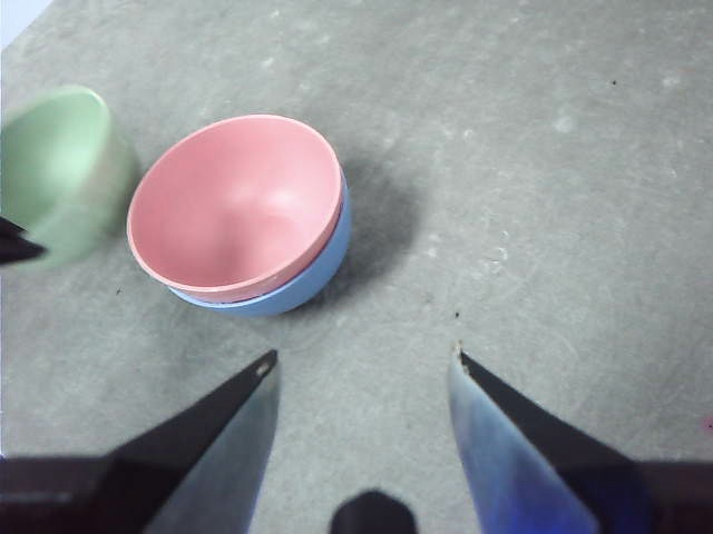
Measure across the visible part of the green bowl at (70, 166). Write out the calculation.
Actual size ≈ 14.2 cm
Edge pixels: (47, 95), (85, 253)
Apparent size = √((85 − 47)² + (253 − 95)²) = 163 px
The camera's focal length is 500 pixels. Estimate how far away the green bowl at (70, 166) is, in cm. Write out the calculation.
Depth = focal length × actual size / apparent size = 500 × 14.2 / 163 = 43.6 cm
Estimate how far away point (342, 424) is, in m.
0.34
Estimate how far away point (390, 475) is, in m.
0.32
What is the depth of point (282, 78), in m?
0.53
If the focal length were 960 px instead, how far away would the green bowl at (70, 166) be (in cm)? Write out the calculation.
Depth = focal length × actual size / apparent size = 960 × 14.2 / 163 = 83.6 cm
